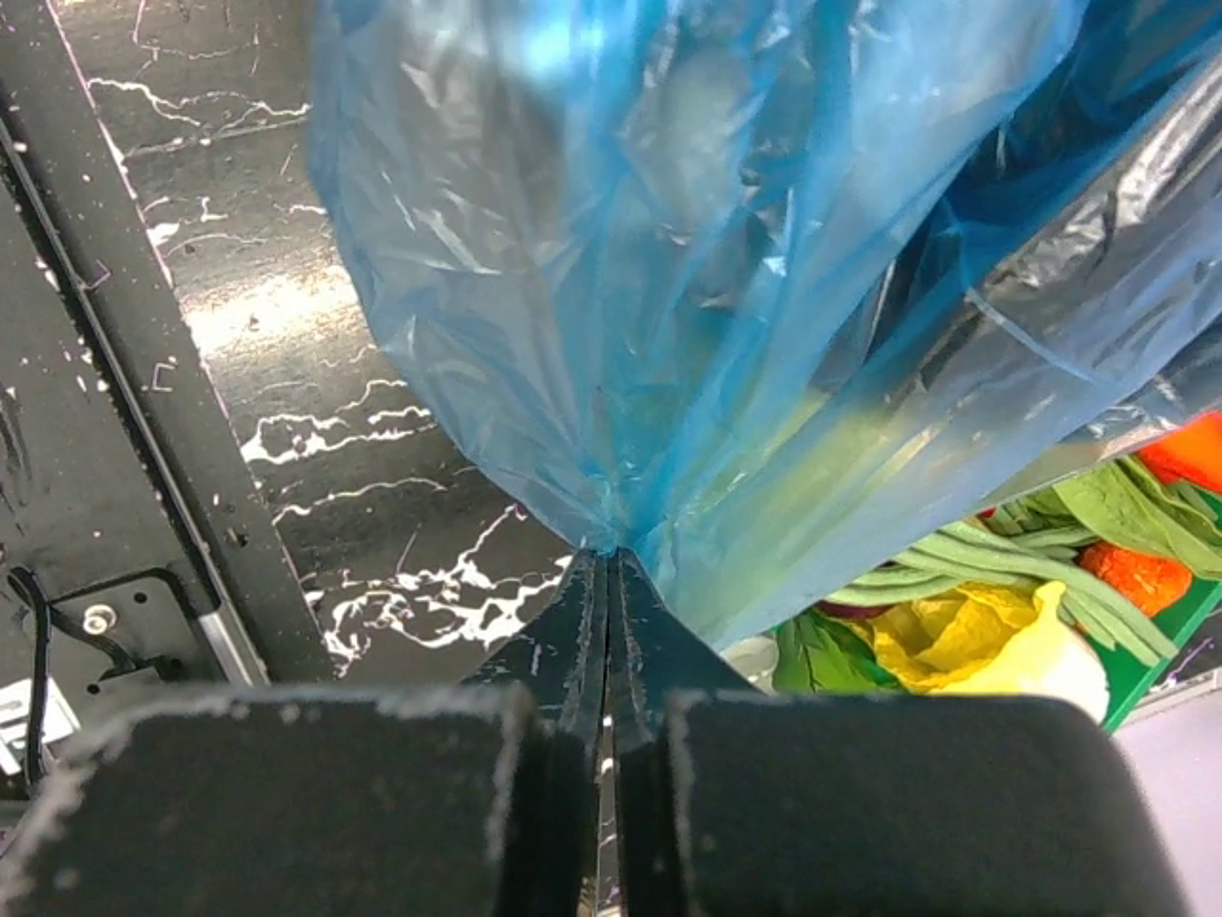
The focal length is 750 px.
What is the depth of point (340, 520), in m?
0.389
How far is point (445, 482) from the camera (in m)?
0.395
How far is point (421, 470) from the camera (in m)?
0.390
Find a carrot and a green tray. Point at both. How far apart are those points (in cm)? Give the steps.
Carrot: at (1152, 581), depth ~ 43.8 cm
Green tray: at (1131, 679), depth ~ 47.6 cm
Gap in the image plane ~ 7.0 cm
Depth gap = 47.6 - 43.8 = 3.8 cm
Distance = sqrt(gap in the image plane**2 + depth gap**2) = sqrt(7.0**2 + 3.8**2) = 8.0 cm
